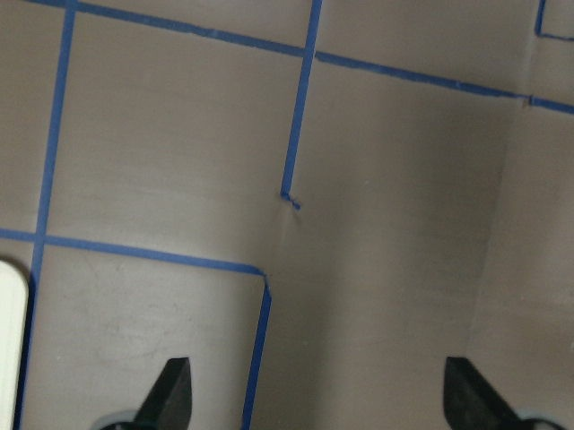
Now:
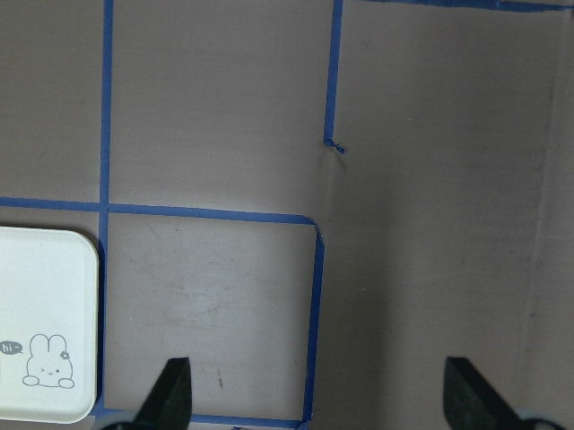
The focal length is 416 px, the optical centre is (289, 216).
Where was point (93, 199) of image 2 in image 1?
[29, 228]
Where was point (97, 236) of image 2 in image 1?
[29, 268]
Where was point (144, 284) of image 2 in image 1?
[77, 322]
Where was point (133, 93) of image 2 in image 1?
[85, 122]
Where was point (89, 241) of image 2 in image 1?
[19, 272]
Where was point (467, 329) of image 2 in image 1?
[403, 389]
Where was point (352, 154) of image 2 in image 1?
[307, 210]
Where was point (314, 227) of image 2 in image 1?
[263, 278]
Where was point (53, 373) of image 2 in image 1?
out of view
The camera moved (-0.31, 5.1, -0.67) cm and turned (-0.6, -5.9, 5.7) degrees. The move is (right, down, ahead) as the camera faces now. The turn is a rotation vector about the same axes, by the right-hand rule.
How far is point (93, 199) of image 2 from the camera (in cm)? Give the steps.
Same point in image 1: (29, 228)
Lens distortion: small
With the camera's turn undone = (29, 228) rotated by (0.6, 5.9, -5.7) degrees = (87, 245)
Disparity in y = 245 - 199 = 46 px
Pixels from centre = 245 - 216 = 29 px
Depth = (focal length * move down - pixels from centre * move ahead) / disparity = (416 * 5.1 - 29 * (-0.67)) / 46 = (2121.6 - (-19.43)) / 46 = 2141.03 / 46 = 46.5 cm
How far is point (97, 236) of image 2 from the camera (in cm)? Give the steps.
Same point in image 1: (29, 268)
Lens distortion: small
With the camera's turn undone = (29, 268) rotated by (0.6, 5.9, -5.7) degrees = (91, 283)
Disparity in y = 283 - 236 = 47 px
Pixels from centre = 283 - 216 = 67 px
Depth = (focal length * move down - pixels from centre * move ahead) / disparity = (416 * 5.1 - 67 * (-0.67)) / 47 = (2121.6 - (-44.89)) / 47 = 2166.49 / 47 = 46.1 cm
